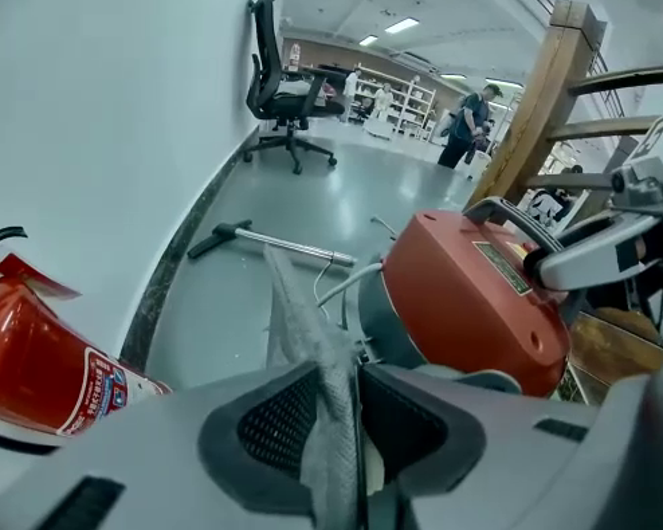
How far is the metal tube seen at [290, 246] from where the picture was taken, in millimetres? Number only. 641
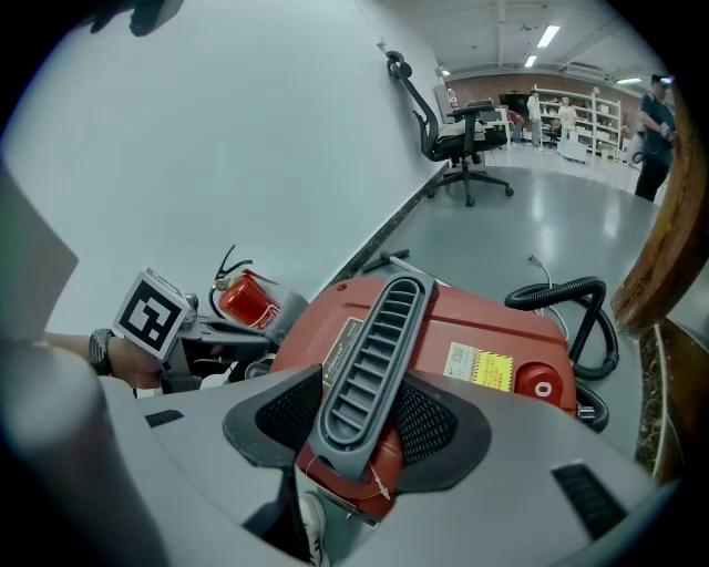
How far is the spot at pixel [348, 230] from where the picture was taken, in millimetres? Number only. 791
